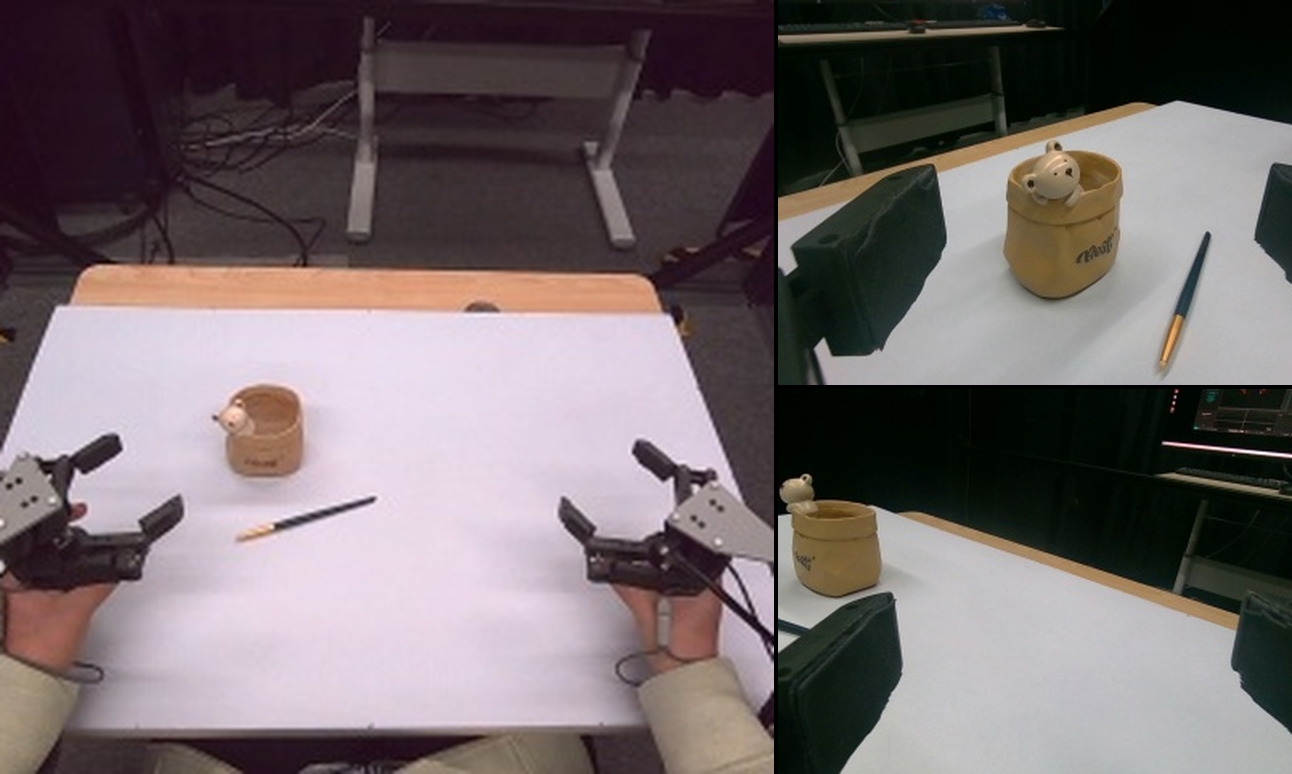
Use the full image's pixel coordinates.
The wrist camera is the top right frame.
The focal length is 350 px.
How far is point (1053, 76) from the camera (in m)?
2.669
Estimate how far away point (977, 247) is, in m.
0.287
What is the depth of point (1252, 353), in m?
0.202
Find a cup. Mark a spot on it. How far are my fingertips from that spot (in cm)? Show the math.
Where the fingertips would meet: pixel (1107, 198), depth: about 11.2 cm
Cup: pixel (1061, 223), depth: about 21.0 cm
Forward = object depth - fingertip depth = 21.0 - 11.2 = 9.8 cm
Right of the fingertips: about -1.9 cm
Down from the fingertips: about 1.7 cm
Distance = sqrt(forward^2 + right^2 + down^2) = sqrt(9.8^2 + (-1.9)^2 + 1.7^2) = 10.1 cm
